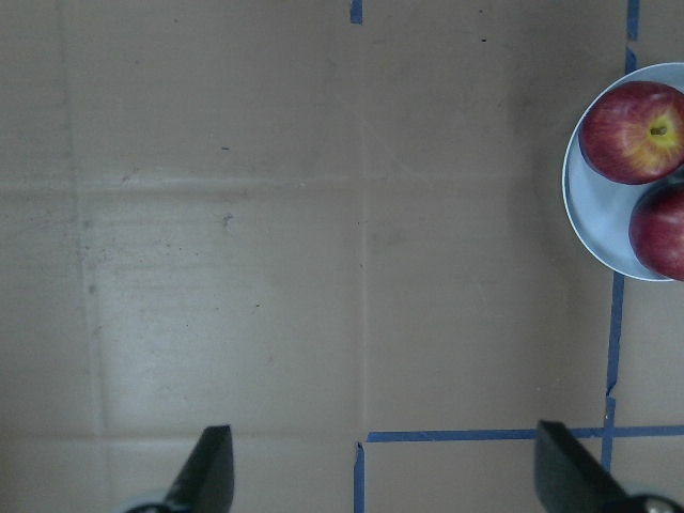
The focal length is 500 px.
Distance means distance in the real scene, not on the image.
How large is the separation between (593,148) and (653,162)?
0.04m

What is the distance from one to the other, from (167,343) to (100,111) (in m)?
0.21

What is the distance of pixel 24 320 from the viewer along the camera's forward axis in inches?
17.32

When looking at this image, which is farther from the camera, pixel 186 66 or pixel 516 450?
pixel 516 450

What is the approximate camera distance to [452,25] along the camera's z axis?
412mm

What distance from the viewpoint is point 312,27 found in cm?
41.1

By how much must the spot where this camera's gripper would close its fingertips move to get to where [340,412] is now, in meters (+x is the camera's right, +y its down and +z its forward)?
(-0.015, 0.084, 0.298)

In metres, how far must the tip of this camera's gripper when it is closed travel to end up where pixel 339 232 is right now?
0.29

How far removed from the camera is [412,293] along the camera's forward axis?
0.44 metres

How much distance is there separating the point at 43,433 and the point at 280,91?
376 millimetres

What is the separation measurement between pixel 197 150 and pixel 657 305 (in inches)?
16.99

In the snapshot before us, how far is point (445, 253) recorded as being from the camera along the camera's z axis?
1.439 feet

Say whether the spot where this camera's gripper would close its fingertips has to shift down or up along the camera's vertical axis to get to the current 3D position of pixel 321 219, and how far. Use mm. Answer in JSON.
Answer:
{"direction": "up", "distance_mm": 91}

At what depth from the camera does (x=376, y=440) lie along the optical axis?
0.46m

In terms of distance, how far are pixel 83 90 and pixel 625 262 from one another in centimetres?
48.4

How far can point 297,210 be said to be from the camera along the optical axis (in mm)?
432

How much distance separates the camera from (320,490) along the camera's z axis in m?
0.47

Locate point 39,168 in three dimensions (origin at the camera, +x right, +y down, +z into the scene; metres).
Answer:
(-0.261, -0.077, 0.424)

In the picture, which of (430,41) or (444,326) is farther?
(444,326)

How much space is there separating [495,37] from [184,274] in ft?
1.09

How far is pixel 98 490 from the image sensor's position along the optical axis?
46.1cm

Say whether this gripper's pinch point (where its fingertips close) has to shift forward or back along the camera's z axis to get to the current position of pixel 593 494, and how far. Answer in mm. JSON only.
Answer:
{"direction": "back", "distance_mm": 50}

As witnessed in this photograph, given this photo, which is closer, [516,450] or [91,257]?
[91,257]

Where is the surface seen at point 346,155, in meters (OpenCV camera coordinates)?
(0.003, -0.088, 0.426)

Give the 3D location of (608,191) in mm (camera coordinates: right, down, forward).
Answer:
(228, -57, 426)
